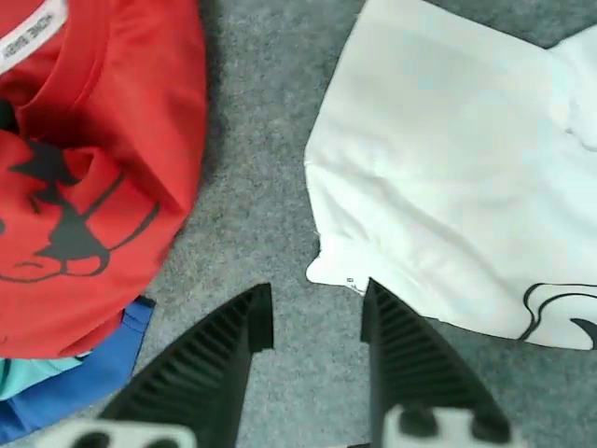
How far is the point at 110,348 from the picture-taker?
254 mm

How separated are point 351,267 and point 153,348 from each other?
0.131 metres

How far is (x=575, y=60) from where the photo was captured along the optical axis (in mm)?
214

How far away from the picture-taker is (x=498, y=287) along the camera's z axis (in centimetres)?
24.0

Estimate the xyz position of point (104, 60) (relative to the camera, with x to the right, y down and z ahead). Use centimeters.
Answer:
(-8.7, -7.4, 19.1)

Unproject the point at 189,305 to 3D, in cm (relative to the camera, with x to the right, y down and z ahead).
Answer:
(-6.4, 4.8, 25.2)

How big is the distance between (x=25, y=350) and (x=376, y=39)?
238 millimetres

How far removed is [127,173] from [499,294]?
0.683ft

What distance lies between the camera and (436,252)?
23.8 cm

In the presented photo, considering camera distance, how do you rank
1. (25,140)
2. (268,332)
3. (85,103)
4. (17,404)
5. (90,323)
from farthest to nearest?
(17,404) > (90,323) > (85,103) > (25,140) > (268,332)

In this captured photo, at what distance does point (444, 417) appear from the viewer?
0.250 feet

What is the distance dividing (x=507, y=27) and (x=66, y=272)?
0.244m

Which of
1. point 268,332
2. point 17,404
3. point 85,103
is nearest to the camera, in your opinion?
point 268,332

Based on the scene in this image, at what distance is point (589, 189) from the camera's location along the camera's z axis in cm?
22.7

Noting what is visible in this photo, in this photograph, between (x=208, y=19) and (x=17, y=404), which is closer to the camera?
(x=208, y=19)

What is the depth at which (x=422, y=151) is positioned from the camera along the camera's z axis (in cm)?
22.8

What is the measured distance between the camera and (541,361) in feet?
0.806

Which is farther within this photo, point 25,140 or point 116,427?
point 25,140

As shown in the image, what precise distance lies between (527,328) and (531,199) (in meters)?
0.074

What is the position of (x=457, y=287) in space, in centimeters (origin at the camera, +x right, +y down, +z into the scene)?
(9.2, 3.6, 24.1)

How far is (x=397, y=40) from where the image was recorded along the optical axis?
218 mm

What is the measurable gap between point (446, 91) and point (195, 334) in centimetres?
18.3

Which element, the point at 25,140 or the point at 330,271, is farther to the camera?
the point at 330,271
